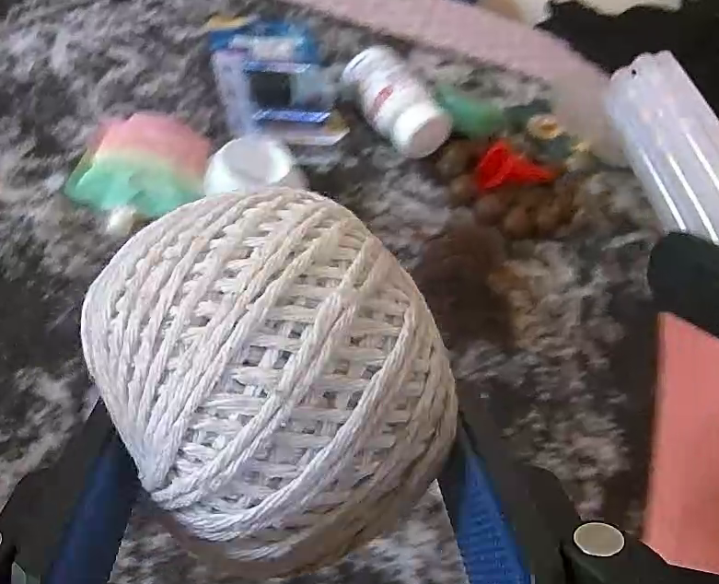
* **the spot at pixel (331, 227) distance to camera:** 10.1 centimetres
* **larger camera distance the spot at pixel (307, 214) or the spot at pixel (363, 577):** the spot at pixel (363, 577)
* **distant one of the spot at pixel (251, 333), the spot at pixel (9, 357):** the spot at pixel (9, 357)
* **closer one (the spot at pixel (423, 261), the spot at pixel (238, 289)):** the spot at pixel (238, 289)
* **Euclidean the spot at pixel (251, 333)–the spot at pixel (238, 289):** 0.8 centimetres
